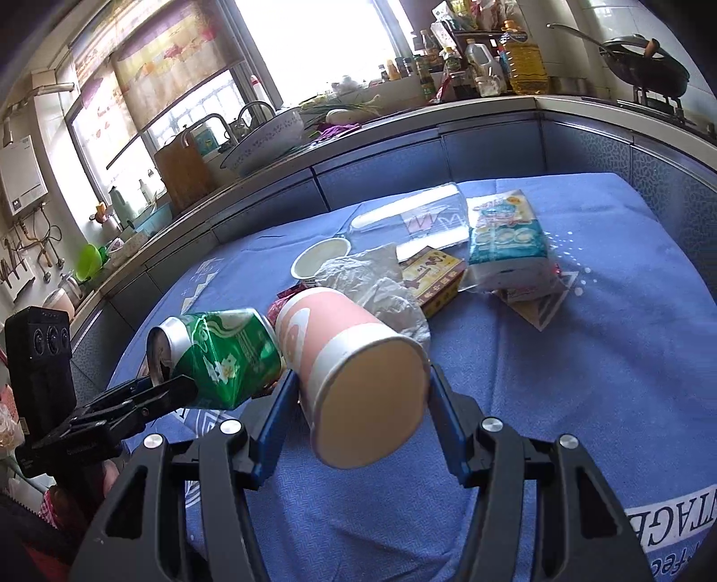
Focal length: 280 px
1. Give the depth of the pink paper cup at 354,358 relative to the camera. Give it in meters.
0.094 meters or so.
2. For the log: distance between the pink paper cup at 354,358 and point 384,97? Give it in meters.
Just about 1.276 meters.
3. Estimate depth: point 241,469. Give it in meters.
I'd estimate 0.062 meters.
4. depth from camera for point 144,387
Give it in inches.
Point 144,387 sits about 6.8 inches away.
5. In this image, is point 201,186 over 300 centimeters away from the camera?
No
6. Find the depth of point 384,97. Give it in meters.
Its depth is about 0.955 meters.
